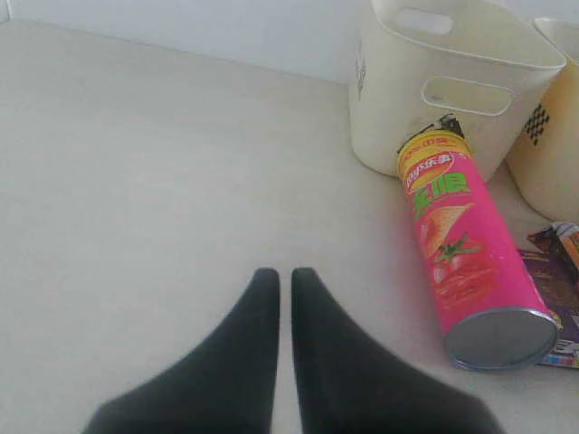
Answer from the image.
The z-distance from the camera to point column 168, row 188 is 15.9 inches.
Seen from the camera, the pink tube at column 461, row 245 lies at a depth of 12.0 inches.
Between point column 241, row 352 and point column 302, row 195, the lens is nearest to point column 241, row 352.
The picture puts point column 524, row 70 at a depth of 14.9 inches.
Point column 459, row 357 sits 11.8 inches from the camera.
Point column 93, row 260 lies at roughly 12.9 inches from the camera.
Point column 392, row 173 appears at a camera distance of 18.5 inches.
